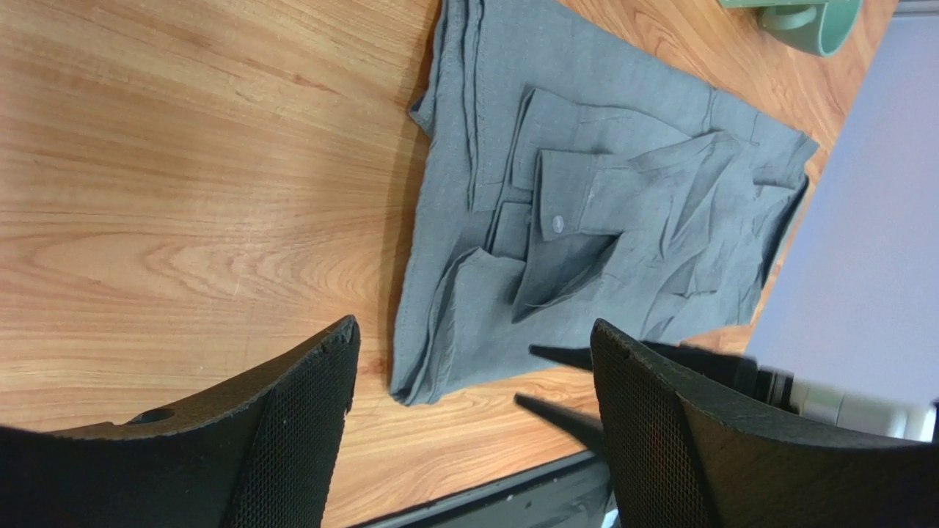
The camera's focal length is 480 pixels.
[request] side-to-side offset of the grey cloth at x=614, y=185 from fingertips
Measure in mm.
[reply] right by 101
[request] Left of the end effector or right of it, where's the green cup?
[reply] right
[request] How far does the hand have to reach forward to get level with the grey cloth? Measure in mm. Digits only.
[reply] 192
